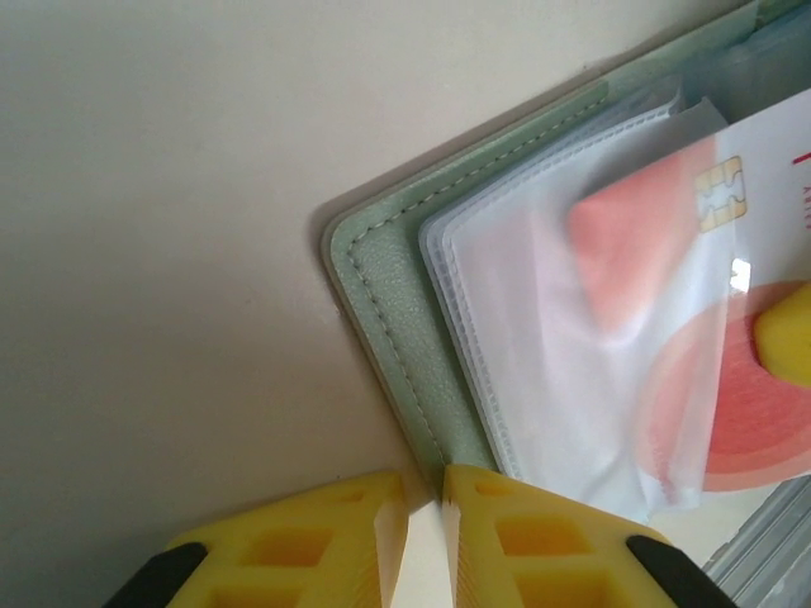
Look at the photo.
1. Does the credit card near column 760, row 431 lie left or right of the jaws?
right
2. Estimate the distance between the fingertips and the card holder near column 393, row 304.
3.9 cm
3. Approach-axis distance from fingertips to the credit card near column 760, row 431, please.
2.1 cm
